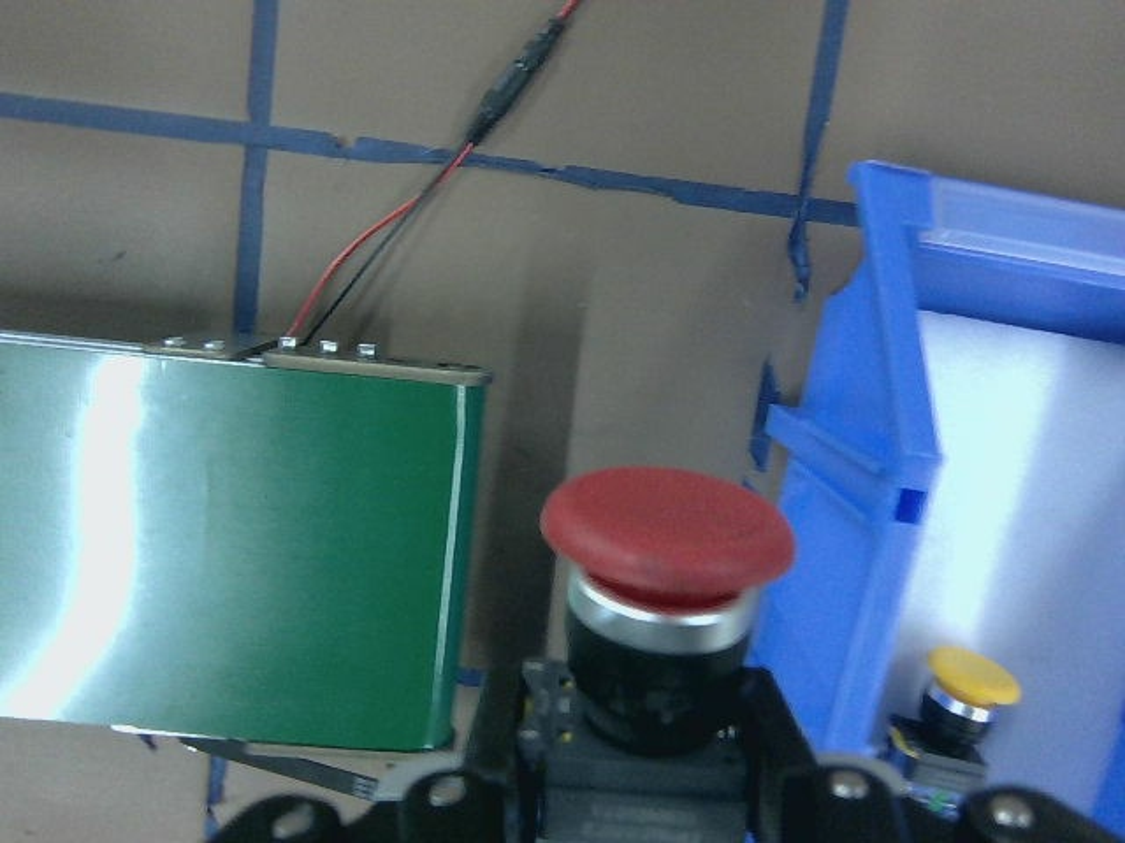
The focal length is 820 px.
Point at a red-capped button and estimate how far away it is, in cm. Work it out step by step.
Location: (677, 540)
Edges: (541, 513), (789, 563)
Size in pixels = sqrt((789 - 541)^2 + (563 - 513)^2) = 253 px
Actual size: about 4.1 cm
Depth = focal length * actual size / size in pixels = 820 * 4.1 / 253 = 13.3 cm
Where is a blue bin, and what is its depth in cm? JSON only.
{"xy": [971, 250], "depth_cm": 29.7}
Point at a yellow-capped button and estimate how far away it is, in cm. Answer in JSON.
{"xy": [971, 677], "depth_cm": 34.7}
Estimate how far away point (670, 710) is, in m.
0.130
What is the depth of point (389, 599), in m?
0.316
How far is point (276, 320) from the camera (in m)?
0.364
